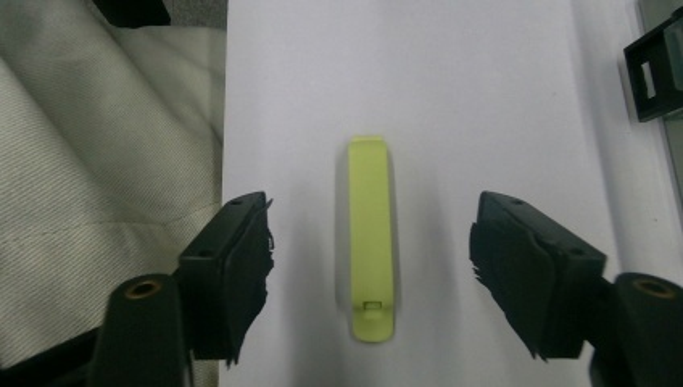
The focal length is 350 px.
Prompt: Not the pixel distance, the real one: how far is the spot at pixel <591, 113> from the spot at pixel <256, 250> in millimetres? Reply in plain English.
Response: Around 124 mm.

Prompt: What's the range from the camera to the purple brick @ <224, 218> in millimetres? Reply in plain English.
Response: I'd need a view that shows the purple brick, and this one doesn't.

